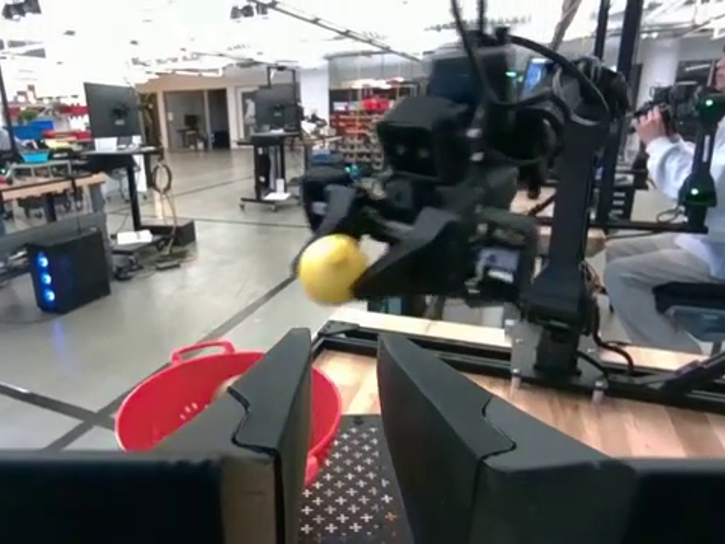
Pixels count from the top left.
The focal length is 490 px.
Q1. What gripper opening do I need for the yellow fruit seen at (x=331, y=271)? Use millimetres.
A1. 35 millimetres.

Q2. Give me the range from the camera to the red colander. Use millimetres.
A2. 374 millimetres.

